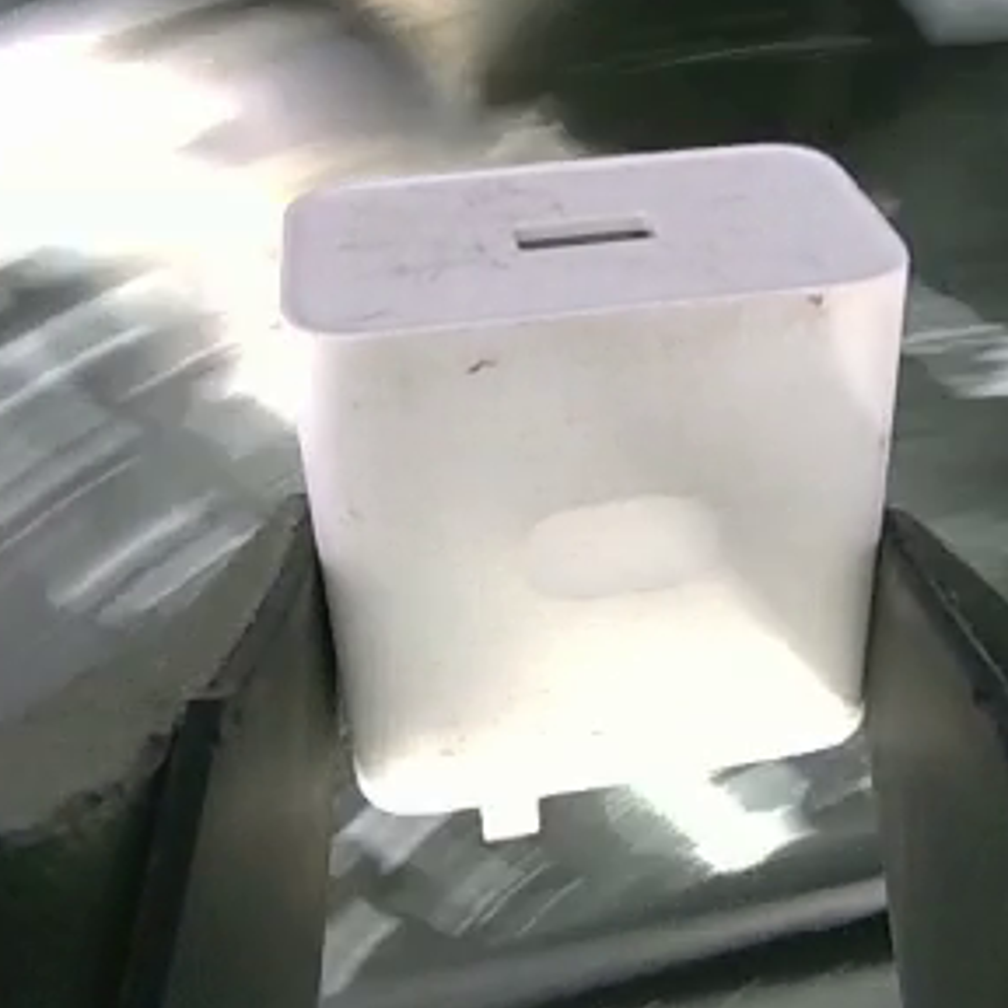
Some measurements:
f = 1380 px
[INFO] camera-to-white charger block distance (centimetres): 11
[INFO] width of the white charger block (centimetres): 5
